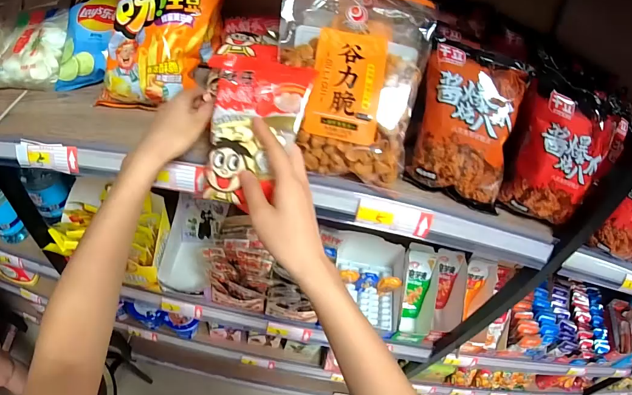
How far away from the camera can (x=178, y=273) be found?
2.573 feet

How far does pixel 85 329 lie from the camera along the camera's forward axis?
0.232 meters

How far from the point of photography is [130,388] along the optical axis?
1.136 meters

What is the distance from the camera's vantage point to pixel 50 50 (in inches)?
18.65

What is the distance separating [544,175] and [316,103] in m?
0.292

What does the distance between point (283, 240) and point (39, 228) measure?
1.896ft

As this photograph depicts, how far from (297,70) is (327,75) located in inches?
1.37

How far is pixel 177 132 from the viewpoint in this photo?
35.2cm

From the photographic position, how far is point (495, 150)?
410 mm

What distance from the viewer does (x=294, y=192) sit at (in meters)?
0.343

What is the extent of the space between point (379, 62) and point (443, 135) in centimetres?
10.9

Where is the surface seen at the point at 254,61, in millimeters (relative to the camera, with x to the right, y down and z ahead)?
(-63, -154, 396)

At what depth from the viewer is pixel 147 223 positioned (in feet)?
2.100

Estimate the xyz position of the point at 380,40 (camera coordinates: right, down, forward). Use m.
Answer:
(0.081, -0.181, 0.401)

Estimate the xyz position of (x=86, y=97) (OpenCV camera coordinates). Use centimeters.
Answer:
(-35.6, -17.5, 50.3)

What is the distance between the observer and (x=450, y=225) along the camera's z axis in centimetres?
45.3
